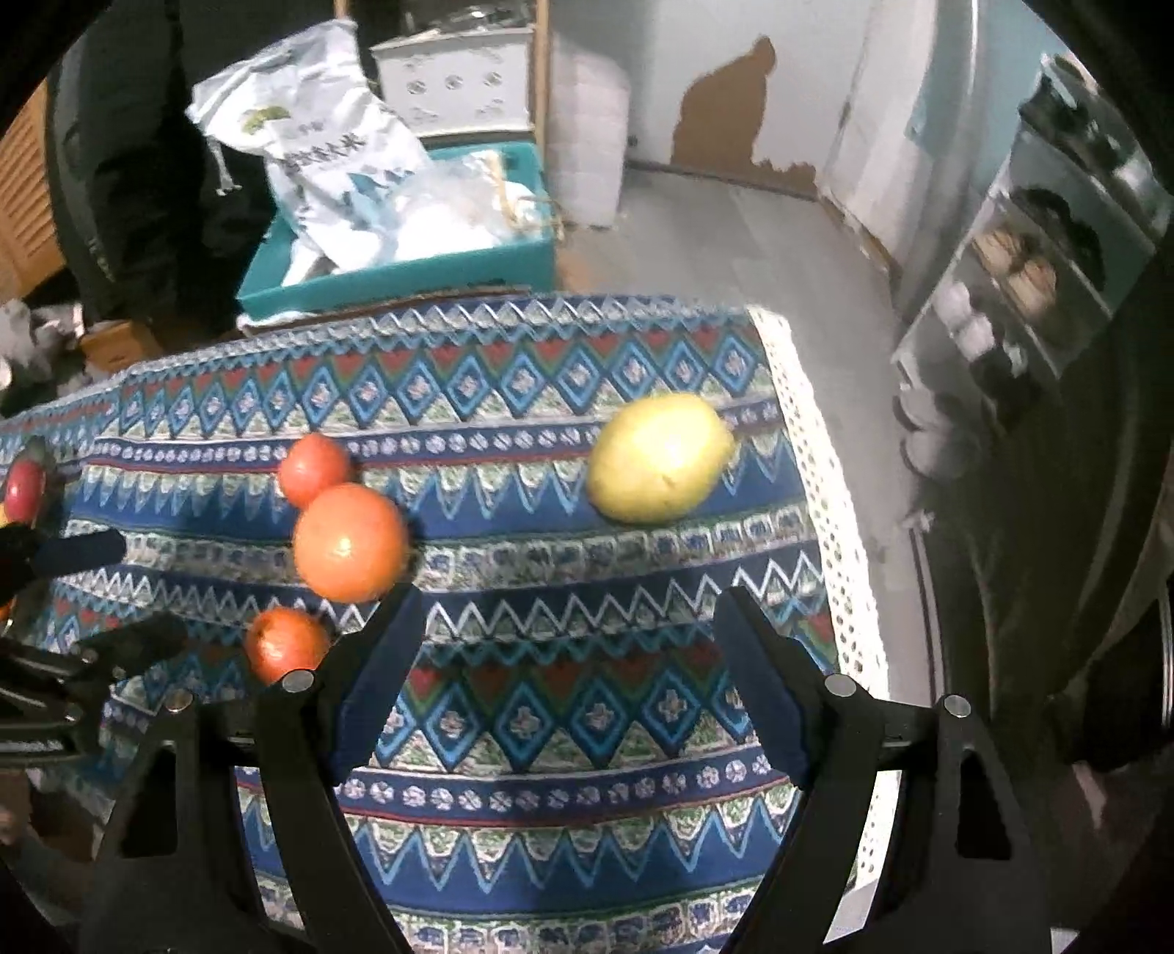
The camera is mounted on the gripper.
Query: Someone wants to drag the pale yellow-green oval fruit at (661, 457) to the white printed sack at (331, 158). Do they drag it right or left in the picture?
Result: left
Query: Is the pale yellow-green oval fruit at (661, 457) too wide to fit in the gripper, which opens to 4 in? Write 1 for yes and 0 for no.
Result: 0
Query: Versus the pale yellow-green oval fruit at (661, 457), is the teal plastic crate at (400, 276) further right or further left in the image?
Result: left
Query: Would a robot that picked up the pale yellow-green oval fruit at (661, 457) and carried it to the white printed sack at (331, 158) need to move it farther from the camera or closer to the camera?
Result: farther
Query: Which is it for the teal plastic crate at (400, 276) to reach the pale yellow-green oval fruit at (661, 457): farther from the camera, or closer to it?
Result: closer
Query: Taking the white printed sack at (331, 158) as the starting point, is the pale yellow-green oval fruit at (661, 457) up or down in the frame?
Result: down
